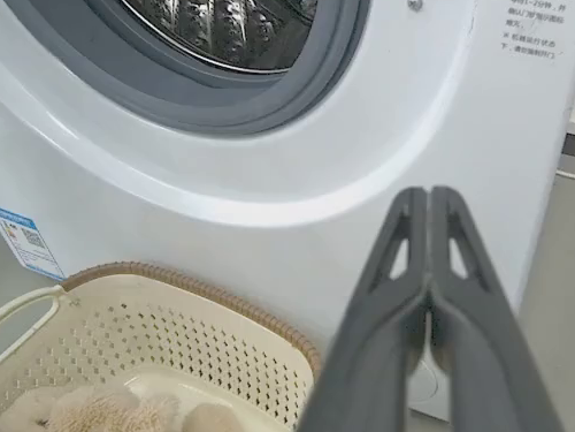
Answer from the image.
[request] Next: point column 185, row 63 or the basket at pixel column 140, row 325, which is closer to the camera?
[reply] point column 185, row 63
[request] So how far away from us is point column 544, row 189 in this picture?
[reply] 330 mm
[request] how far away is the basket at pixel column 140, row 325 from point column 142, row 212
[reply] 150 mm
[request] Estimate the real-world distance between point column 544, row 189 and point column 185, row 63.
[reply] 354 mm
[request] From this vantage point, how far off is point column 347, row 28?
[reply] 349 mm
